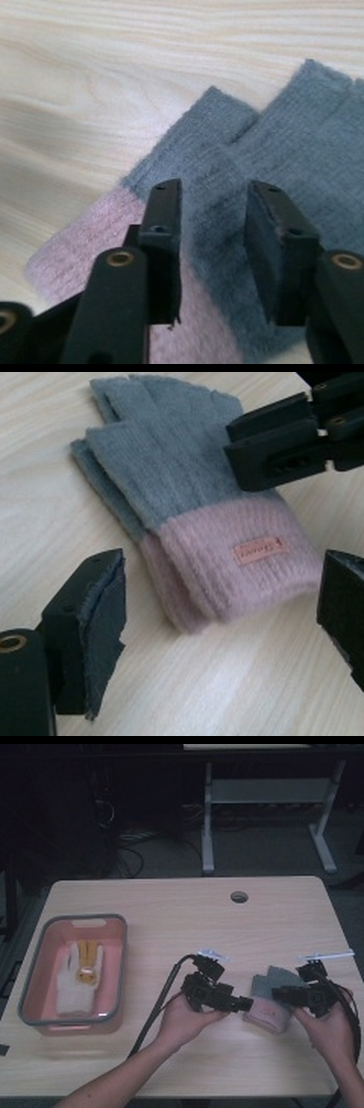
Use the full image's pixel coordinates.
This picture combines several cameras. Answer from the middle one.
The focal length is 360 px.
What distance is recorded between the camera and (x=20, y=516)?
165 millimetres

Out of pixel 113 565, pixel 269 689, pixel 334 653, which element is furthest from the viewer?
pixel 334 653

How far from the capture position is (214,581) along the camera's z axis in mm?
163

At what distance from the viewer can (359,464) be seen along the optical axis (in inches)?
5.17

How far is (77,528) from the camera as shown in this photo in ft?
0.572

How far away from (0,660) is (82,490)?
13.2 centimetres

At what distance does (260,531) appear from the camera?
18.2 centimetres

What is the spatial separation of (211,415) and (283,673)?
16.2 cm

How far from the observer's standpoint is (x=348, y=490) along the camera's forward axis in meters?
0.284

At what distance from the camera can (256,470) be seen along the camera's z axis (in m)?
0.151

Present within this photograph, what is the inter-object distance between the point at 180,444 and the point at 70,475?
0.063m

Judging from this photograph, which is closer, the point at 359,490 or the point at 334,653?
the point at 334,653

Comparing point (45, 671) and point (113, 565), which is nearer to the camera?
point (45, 671)

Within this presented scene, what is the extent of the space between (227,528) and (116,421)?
89 mm

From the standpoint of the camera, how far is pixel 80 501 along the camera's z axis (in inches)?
7.11

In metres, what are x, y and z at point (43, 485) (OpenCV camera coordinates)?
(-0.068, -0.034, 0.176)

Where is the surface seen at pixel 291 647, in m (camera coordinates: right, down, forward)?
(0.061, 0.052, 0.197)
